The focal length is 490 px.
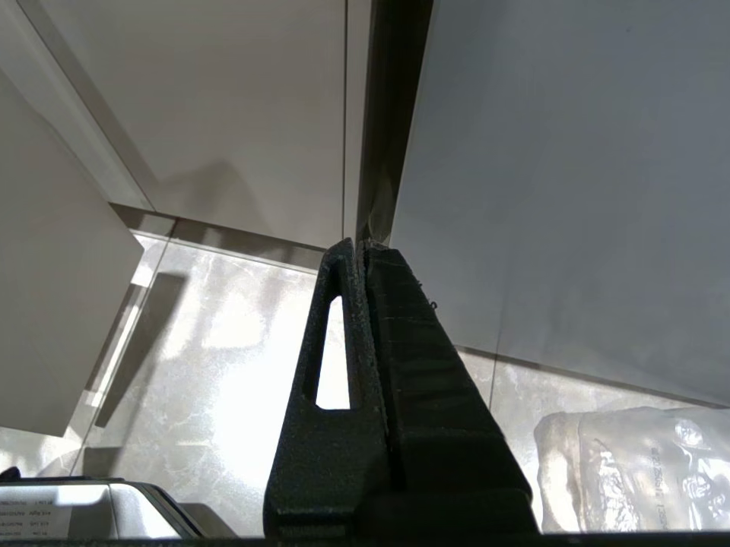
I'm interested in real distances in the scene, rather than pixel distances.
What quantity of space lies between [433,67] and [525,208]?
0.163 meters

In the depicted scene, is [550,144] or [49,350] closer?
[550,144]

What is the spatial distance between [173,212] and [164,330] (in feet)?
0.650

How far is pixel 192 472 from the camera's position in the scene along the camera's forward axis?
0.699 m

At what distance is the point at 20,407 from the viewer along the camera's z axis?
541mm

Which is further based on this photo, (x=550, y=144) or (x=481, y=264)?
(x=481, y=264)

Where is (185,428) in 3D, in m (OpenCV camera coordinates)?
(-0.276, 0.239, 0.723)

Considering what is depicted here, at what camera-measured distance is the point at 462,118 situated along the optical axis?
33.5 centimetres

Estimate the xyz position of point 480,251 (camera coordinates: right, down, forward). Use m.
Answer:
(0.114, -0.022, 0.498)

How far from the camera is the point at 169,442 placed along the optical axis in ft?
2.343

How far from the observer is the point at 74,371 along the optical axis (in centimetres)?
63.6

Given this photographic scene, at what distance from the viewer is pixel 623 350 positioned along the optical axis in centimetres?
66.1

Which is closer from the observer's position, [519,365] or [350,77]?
[350,77]

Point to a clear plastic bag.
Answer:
(670,471)

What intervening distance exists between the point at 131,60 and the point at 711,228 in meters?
0.522

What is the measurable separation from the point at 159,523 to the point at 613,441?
583 millimetres

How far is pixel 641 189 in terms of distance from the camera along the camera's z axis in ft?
1.199

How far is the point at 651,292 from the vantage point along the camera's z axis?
0.499 meters
